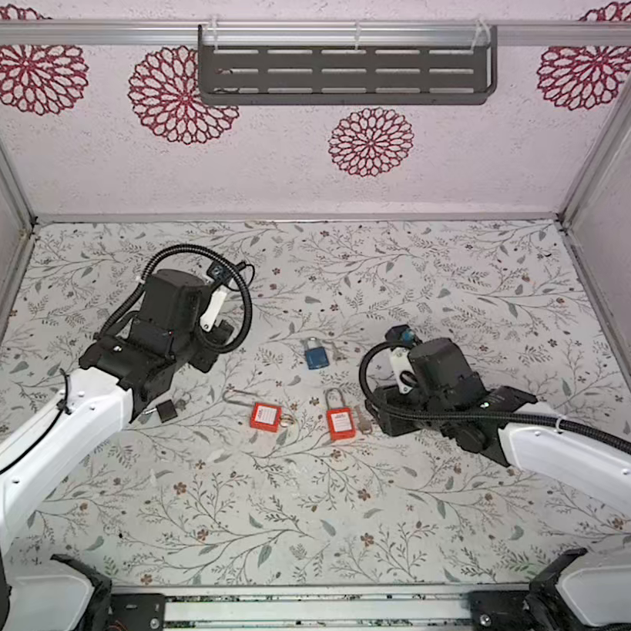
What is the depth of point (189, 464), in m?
0.900
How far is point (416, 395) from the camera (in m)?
0.778
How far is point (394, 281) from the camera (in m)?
1.134
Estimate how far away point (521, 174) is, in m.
1.210
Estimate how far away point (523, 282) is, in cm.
113.5
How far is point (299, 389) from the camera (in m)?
0.986
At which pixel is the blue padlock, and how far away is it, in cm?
(317, 360), 100.7 cm
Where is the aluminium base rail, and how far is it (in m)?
(441, 619), 0.776 m
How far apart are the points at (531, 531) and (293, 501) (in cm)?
35.2
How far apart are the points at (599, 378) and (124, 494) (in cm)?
81.9
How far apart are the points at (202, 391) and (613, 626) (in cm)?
66.5
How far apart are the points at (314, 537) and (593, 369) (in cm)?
57.5
